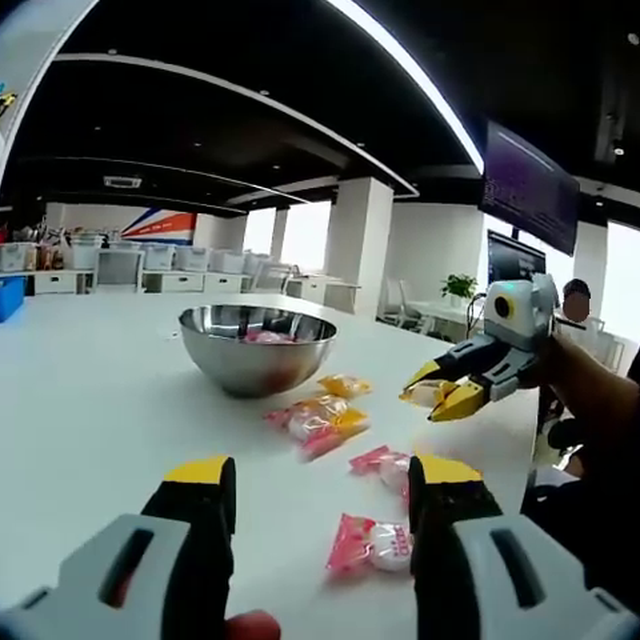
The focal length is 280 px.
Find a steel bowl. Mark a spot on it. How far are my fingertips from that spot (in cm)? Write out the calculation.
Where the fingertips would meet: at (317, 433), depth ≈ 12.4 cm
Steel bowl: at (255, 346), depth ≈ 25.5 cm
Ahead = object depth − fingertip depth = 25.5 − 12.4 = 13.1 cm
Right of the fingertips ≈ -6.0 cm
Down from the fingertips ≈ -3.1 cm
Straight-line distance = √(ahead² + right² + down²) = √(13.1² + (-6.0)² + (-3.1)²) = 14.7 cm
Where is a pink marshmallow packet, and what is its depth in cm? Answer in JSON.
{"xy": [368, 544], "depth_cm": 12.7}
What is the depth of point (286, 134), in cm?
322.2
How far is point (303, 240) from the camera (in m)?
5.51
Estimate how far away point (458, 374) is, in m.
0.29
